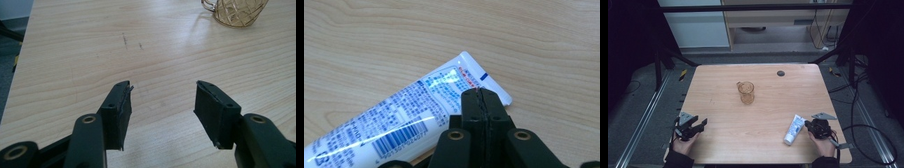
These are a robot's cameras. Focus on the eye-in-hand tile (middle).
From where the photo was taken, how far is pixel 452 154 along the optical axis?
0.06m

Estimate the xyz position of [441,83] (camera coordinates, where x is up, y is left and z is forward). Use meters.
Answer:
(0.001, 0.007, 0.144)

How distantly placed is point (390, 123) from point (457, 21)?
0.411 ft

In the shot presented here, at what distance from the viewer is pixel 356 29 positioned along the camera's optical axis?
8.15 inches

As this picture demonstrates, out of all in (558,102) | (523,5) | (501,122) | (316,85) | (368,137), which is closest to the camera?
(501,122)

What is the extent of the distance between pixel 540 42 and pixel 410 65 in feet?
0.40

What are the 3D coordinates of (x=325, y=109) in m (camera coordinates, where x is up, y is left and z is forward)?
(-0.022, 0.105, 0.163)

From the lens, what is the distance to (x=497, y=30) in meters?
0.19

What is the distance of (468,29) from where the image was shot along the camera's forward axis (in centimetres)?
19.2

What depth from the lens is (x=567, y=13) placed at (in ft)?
0.63

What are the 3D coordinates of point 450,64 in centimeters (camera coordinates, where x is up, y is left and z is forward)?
(1.6, 0.1, 16.1)

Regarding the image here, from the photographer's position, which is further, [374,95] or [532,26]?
[532,26]

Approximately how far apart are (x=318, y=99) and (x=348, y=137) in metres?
0.08

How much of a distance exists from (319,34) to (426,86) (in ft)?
0.48

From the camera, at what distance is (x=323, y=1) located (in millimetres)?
236

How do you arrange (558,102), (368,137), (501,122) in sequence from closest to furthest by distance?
(501,122)
(368,137)
(558,102)

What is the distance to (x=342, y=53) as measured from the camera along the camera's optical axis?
19.2 centimetres

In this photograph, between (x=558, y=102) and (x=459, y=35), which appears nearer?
(x=558, y=102)

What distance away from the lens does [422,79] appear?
5.74 inches

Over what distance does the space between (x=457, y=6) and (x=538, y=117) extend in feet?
0.46

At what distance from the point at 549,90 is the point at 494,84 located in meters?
0.05

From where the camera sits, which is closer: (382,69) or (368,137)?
(368,137)

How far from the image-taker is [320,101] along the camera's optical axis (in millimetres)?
168
